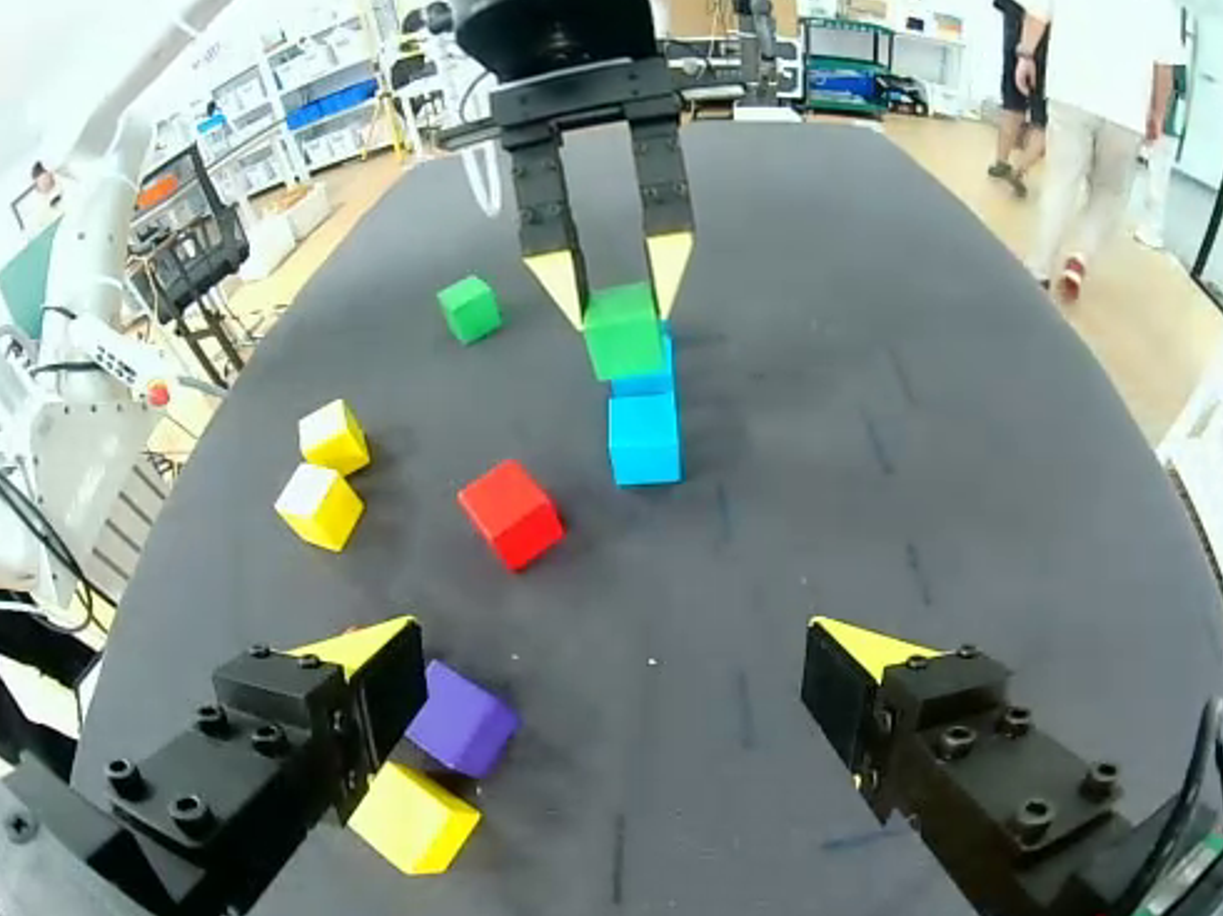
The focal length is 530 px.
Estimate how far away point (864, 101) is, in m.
3.073
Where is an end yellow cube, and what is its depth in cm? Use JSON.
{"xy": [330, 433], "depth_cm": 25.1}
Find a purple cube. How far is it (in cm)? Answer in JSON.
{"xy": [462, 727], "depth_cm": 15.0}
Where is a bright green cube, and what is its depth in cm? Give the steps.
Position in the image: (620, 323)
Edge pixels: (588, 339), (659, 325)
Apparent size = sqrt((659 - 588)^2 + (339 - 325)^2) = 72 px
Real size ≈ 3.0 cm
Distance from the camera = focal length * real size / apparent size = 530 * 3.0 / 72 = 22.1 cm
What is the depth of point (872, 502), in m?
0.224
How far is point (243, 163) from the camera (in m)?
3.278
